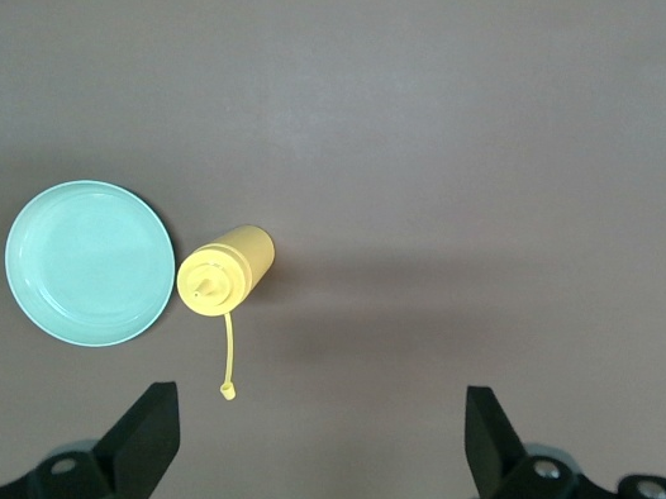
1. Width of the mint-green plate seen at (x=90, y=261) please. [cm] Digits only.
19.8
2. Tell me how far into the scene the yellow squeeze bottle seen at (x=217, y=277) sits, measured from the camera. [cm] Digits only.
42.3
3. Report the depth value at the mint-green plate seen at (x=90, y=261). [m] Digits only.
0.587
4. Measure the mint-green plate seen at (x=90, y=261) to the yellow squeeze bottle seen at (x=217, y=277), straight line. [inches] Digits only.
10.2
